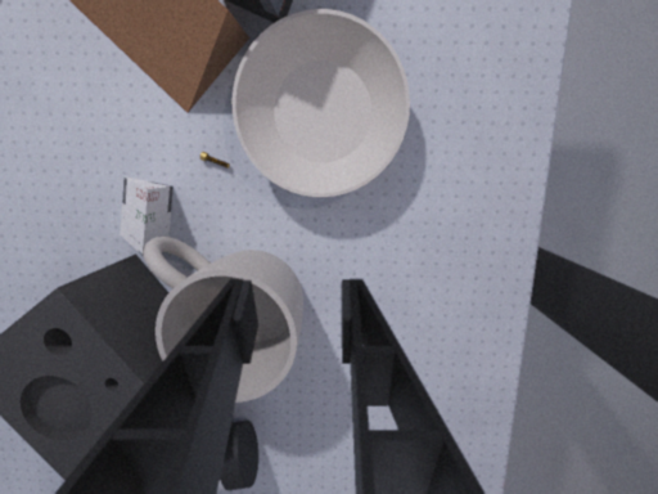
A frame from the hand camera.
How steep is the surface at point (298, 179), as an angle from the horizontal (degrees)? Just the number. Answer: 53
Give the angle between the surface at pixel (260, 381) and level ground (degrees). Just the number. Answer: 89
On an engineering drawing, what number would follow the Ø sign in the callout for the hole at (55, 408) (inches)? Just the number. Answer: 1.6
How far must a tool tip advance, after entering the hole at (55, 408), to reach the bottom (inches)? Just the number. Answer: 0.3
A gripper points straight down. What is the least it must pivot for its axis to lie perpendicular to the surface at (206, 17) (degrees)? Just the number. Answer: 37
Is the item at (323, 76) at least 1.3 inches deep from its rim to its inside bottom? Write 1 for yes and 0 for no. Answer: 0
